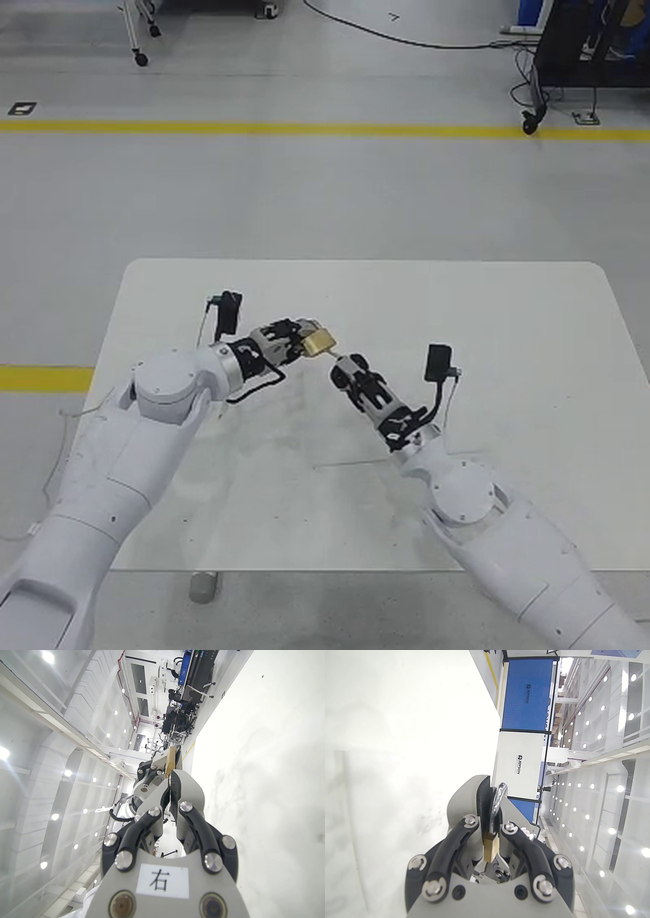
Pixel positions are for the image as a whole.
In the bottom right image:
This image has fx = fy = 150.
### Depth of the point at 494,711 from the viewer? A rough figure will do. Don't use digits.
Two feet.

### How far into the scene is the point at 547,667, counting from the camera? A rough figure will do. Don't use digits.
Nine feet.

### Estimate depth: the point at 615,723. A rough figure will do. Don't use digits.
Twelve feet.

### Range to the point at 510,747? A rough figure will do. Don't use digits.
Ten feet.

